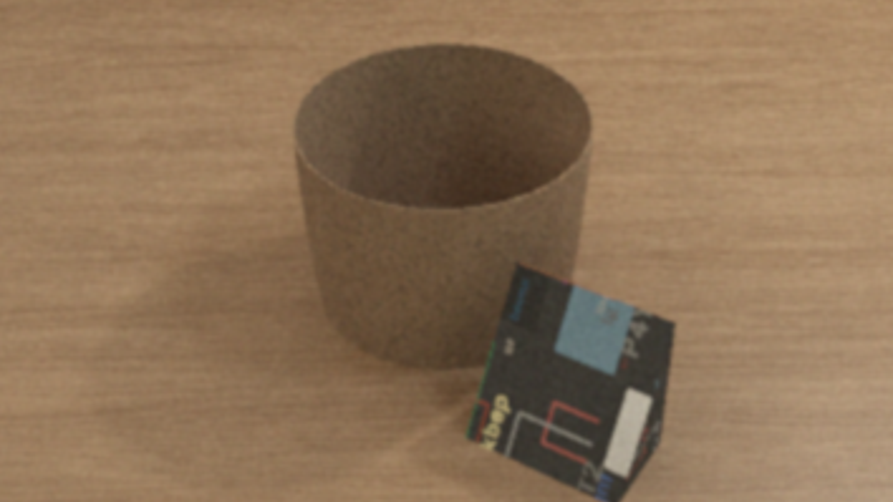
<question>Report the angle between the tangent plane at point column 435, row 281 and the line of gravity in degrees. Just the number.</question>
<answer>3</answer>
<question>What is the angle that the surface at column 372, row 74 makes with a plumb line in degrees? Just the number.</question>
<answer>1</answer>
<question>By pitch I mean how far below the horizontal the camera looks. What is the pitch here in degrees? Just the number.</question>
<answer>39</answer>
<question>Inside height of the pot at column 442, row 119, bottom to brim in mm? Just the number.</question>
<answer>128</answer>
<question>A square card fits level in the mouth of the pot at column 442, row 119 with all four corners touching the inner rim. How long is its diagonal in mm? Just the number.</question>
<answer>180</answer>
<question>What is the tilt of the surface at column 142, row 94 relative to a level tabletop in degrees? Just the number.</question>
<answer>0</answer>
